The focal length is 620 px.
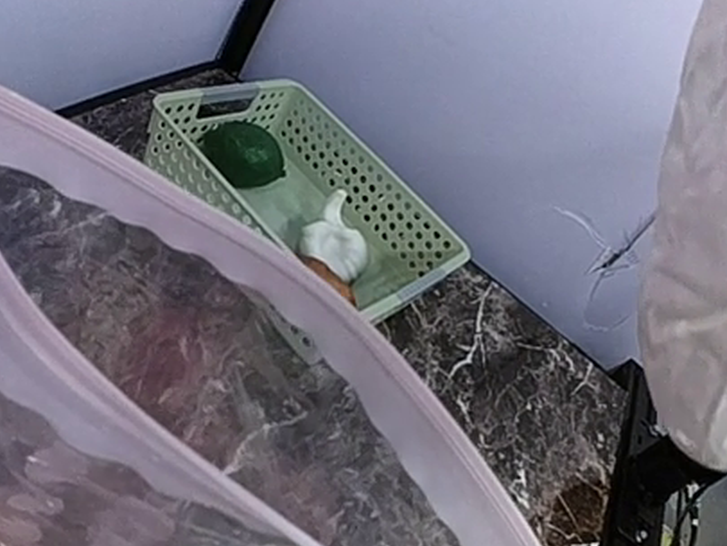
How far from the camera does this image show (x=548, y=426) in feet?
2.05

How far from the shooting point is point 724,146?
0.08 m

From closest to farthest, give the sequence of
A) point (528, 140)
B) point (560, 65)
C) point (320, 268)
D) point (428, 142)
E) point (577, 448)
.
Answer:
point (320, 268) → point (577, 448) → point (560, 65) → point (528, 140) → point (428, 142)

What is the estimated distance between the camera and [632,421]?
27.59 inches

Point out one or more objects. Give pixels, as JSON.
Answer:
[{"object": "pale zipper", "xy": [431, 449]}]

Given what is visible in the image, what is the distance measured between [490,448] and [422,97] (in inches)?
17.88

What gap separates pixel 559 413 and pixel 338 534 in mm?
334

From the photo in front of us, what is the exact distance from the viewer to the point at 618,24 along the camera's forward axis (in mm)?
632

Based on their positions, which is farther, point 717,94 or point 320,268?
point 320,268

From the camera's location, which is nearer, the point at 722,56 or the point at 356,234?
the point at 722,56

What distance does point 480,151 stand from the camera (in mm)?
779

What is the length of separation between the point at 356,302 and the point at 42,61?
406 millimetres

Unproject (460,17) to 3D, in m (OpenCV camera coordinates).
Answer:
(0.117, -0.317, 0.711)

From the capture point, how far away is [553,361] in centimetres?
71.1

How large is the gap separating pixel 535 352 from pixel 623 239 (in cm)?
19.4

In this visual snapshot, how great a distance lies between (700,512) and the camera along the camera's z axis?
0.65 meters

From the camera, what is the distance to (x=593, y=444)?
63.9 cm

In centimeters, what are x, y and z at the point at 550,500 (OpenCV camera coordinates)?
(18.0, 22.0, 55.0)
